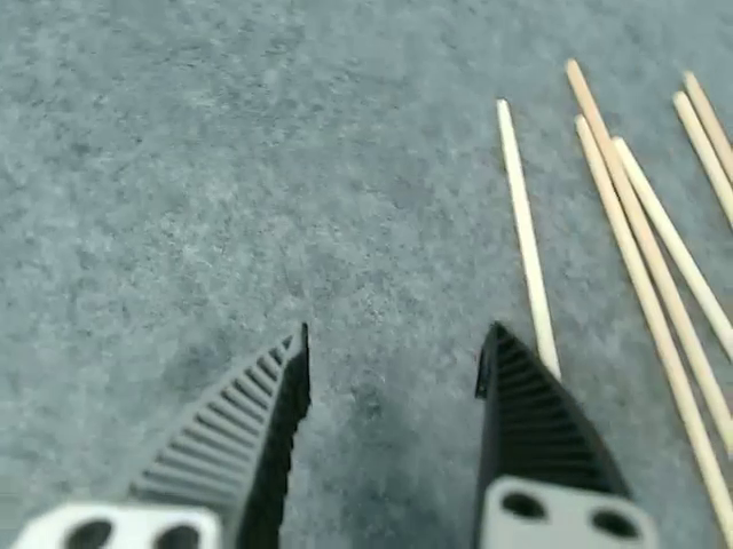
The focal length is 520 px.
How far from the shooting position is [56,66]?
0.617ft

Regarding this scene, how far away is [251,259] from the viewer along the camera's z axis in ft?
0.555

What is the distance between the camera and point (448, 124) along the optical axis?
0.204 m

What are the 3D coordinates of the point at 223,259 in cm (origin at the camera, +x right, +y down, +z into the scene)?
(-4.3, -0.4, 16.8)

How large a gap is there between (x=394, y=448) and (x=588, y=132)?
149 mm

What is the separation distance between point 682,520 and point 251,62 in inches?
8.34

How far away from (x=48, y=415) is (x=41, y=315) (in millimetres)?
30

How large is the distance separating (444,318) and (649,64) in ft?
0.537

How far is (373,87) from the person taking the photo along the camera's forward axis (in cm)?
20.6

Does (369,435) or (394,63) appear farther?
(394,63)

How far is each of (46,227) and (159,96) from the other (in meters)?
0.061

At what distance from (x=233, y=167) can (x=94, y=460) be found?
100mm

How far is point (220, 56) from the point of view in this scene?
20.0cm

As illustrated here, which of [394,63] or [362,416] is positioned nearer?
[362,416]

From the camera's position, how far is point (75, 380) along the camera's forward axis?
148 millimetres

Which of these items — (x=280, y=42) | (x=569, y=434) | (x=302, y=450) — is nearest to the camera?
(x=569, y=434)

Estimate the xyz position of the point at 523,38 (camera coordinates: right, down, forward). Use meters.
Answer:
(0.074, -0.102, 0.230)

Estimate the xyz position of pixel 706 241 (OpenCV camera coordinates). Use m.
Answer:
(0.136, -0.011, 0.203)

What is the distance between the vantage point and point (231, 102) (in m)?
0.193

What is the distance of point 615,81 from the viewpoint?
22.9 cm

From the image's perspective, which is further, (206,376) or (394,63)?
(394,63)

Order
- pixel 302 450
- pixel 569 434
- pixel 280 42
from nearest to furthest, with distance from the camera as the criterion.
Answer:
pixel 569 434, pixel 302 450, pixel 280 42

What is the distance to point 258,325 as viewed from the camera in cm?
16.1
